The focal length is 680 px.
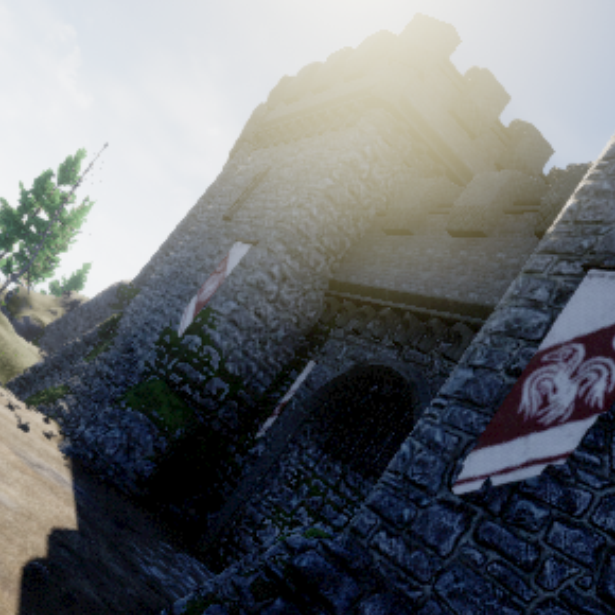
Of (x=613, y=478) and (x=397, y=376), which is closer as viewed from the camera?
(x=613, y=478)

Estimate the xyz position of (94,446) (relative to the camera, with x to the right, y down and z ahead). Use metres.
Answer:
(-5.74, 3.66, 17.88)

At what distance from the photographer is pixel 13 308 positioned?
47847 mm

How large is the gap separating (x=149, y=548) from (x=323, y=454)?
6012 mm

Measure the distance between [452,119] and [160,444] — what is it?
45.3 feet

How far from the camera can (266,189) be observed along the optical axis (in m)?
24.8

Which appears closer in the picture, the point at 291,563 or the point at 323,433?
the point at 291,563

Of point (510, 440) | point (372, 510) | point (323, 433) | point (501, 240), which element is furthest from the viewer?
point (323, 433)

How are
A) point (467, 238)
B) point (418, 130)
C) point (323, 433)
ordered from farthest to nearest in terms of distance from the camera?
point (418, 130) → point (323, 433) → point (467, 238)

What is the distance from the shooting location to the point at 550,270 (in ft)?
36.4

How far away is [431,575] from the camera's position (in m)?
9.00

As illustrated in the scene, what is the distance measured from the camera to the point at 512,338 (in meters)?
10.7

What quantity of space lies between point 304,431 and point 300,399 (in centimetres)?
91

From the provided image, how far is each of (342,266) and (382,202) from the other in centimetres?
256

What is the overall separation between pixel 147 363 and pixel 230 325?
3506 millimetres

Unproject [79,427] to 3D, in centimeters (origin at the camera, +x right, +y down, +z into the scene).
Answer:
(-648, 333, 1881)

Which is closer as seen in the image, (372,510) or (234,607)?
(234,607)

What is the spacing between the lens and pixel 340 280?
68.7ft

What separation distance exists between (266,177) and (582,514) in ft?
65.0

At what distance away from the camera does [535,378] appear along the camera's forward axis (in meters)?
9.76

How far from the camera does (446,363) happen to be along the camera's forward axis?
15.9 metres

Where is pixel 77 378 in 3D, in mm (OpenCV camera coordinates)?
(-8439, 2531, 24164)

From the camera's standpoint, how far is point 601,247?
10.6 meters
